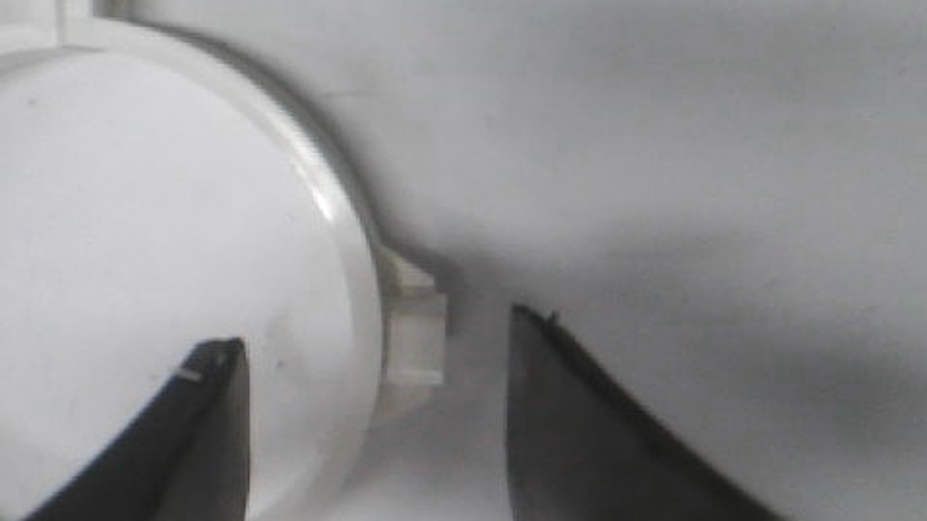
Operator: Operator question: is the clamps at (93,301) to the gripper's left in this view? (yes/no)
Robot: Yes.
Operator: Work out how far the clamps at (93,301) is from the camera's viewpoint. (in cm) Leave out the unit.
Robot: 20.1
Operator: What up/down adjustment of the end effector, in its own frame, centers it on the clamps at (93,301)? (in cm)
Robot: down: 3.0
